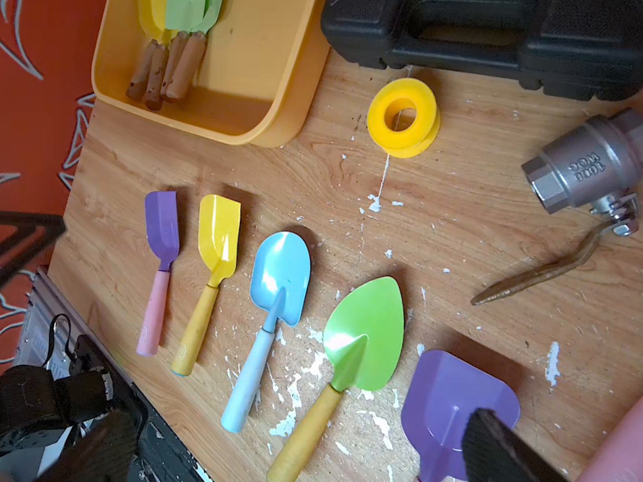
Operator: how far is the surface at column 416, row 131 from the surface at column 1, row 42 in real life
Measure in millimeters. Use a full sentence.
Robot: The distance from the surface at column 1, row 42 to the surface at column 416, row 131 is 647 millimetres.
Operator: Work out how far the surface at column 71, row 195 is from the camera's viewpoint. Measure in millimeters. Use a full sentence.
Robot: The z-distance from the camera to the surface at column 71, row 195 is 612 millimetres.
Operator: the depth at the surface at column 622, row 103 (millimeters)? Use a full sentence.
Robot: Relative to the camera, the surface at column 622, row 103 sits at a depth of 252 millimetres.
